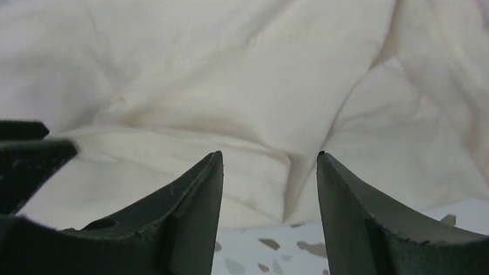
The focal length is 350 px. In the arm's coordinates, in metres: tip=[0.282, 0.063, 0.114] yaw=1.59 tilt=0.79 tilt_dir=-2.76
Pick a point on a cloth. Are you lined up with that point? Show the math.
Cloth: pixel (248, 43)
Where the gripper would land, going straight down: (319, 123)
Error right in the image ~ -0.052 m
Error up in the image ~ 0.057 m
Image right, in the arm's axes = (cos(yaw), sin(yaw)) = (cos(1.59), sin(1.59)) = (-0.019, 1.000)
Image up, in the arm's axes = (-sin(yaw), cos(yaw)) = (-1.000, -0.019)
Move = error right * image right + error up * image up = -0.052 * (-0.019, 1.000) + 0.057 * (-1.000, -0.019) = (-0.056, -0.053) m
Target = tip + move = (0.282, 0.063) + (-0.056, -0.053) = (0.226, 0.010) m
Distance to move = sqrt((-0.056)**2 + (-0.053)**2) = 0.077 m
Lined up (within 0.02 m)? 0.077 >= 0.02, so no
